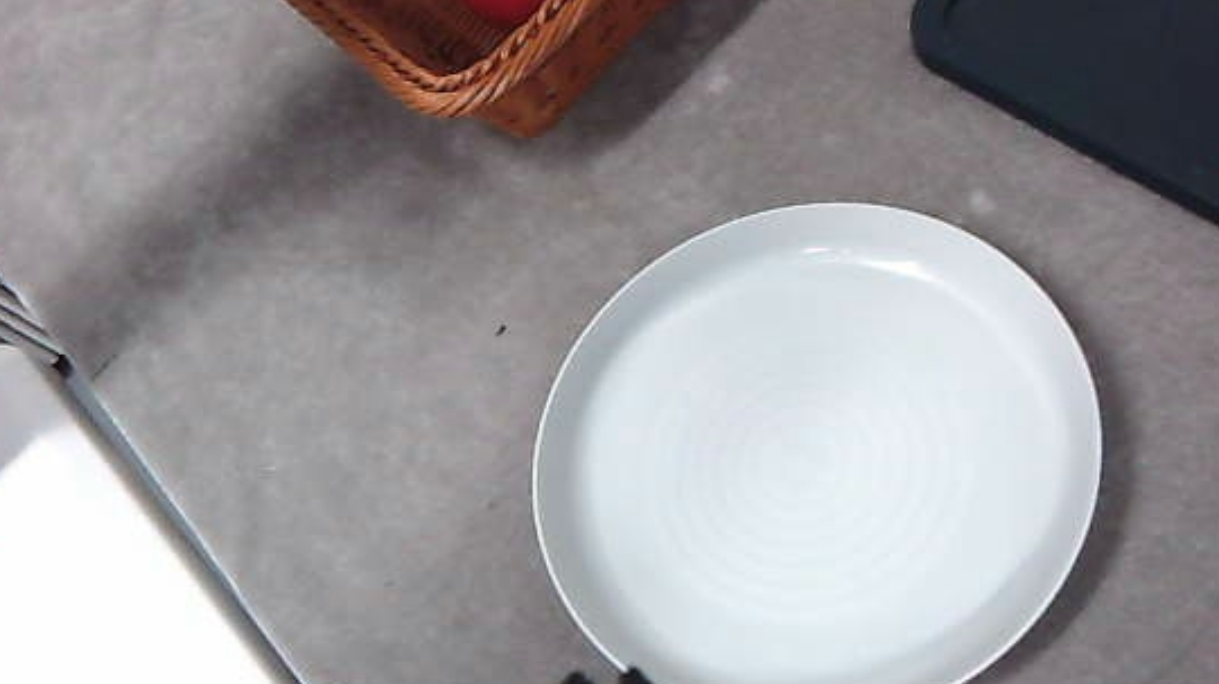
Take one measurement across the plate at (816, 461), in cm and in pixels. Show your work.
Real size ≈ 18.3 cm
Edge pixels: (533, 466), (1098, 466)
Size in the image = 1098 - 533 = 565 px
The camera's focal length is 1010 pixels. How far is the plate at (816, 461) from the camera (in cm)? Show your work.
Depth = focal length × real size / size in the image = 1010 × 18.3 / 565 = 32.7 cm
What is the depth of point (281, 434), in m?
0.44
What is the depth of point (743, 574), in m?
0.34
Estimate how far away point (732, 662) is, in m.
0.33
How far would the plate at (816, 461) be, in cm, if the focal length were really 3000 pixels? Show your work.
Depth = focal length × real size / size in the image = 3000 × 18.3 / 565 = 97.2 cm
